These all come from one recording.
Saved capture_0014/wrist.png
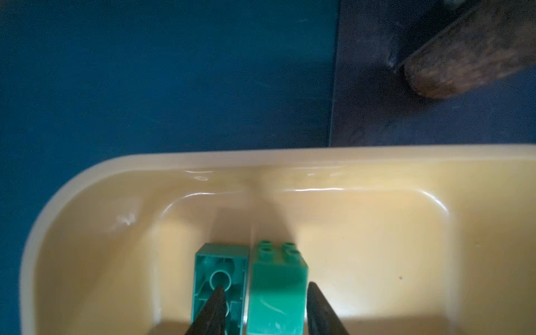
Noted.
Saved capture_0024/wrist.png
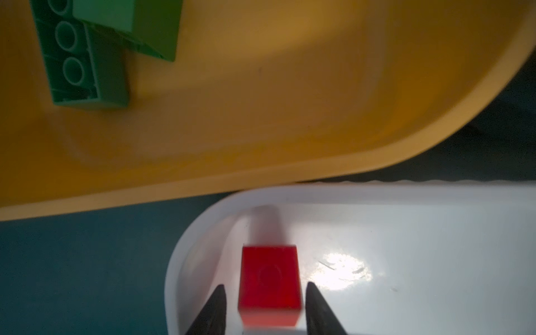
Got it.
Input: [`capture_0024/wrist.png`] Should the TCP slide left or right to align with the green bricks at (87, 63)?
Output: Easy: left.
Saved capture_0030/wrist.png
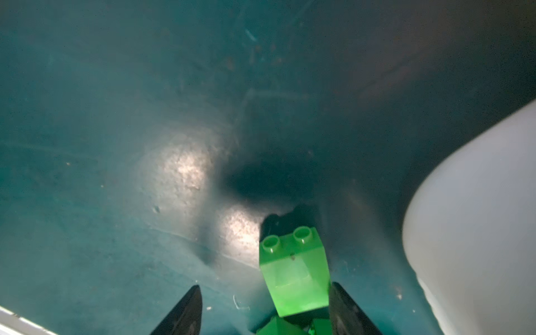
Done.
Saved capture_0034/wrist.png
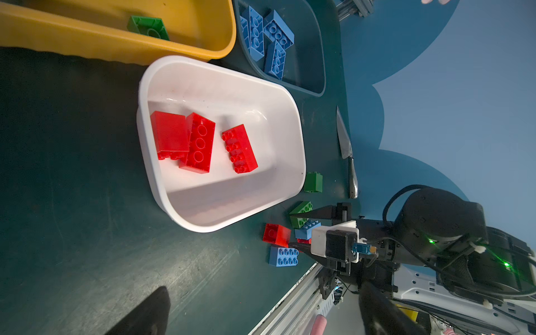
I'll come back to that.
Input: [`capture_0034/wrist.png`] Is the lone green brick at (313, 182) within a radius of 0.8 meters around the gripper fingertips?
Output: yep
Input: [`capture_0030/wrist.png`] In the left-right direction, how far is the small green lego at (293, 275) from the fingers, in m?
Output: It comes to 0.015 meters to the right.
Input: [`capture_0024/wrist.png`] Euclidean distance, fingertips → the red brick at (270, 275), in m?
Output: Looks like 0.008 meters.
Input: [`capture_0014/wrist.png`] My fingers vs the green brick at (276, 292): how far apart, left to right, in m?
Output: About 0.007 meters to the right, I think.
